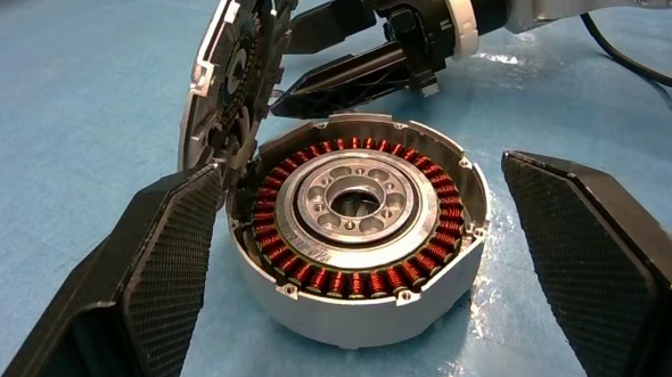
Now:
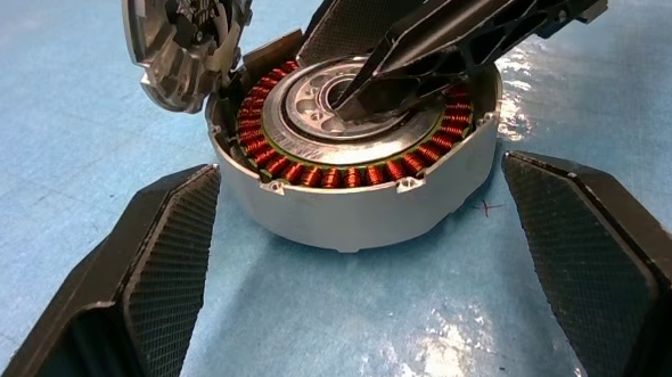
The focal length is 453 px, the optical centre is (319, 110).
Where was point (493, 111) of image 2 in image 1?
[482, 227]
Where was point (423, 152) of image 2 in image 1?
[419, 260]
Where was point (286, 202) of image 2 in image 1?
[298, 305]
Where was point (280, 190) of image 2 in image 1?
[294, 295]
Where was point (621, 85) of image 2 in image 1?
hidden
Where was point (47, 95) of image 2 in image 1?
[65, 153]
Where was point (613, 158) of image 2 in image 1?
hidden
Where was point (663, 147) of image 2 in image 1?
hidden
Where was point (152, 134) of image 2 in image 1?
hidden
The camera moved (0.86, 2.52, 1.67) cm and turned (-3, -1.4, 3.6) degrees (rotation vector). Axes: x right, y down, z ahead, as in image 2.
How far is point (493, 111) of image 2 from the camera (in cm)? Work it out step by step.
In image 1: (482, 227)
Lens distortion: small
With the camera's turn undone = (482, 227) rotated by (3, 1.4, -3.6) degrees = (499, 192)
Parallax in y = 192 − 111 = 81 px
Pixels from centre = 192 − 110 = 82 px
Depth = (focal length × move down − pixels from centre × move ahead) / parallax = (453 × 2.52 − 82 × 1.67) / 81 = (1141.56 − 136.94) / 81 = 1004.62 / 81 = 12.4 cm
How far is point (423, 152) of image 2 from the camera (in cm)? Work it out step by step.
In image 1: (419, 260)
Lens distortion: small
With the camera's turn undone = (419, 260) rotated by (3, 1.4, -3.6) degrees = (437, 228)
Parallax in y = 228 − 152 = 76 px
Pixels from centre = 228 − 110 = 118 px
Depth = (focal length × move down − pixels from centre × move ahead) / parallax = (453 × 2.52 − 118 × 1.67) / 76 = (1141.56 − 197.06) / 76 = 944.5 / 76 = 12.4 cm
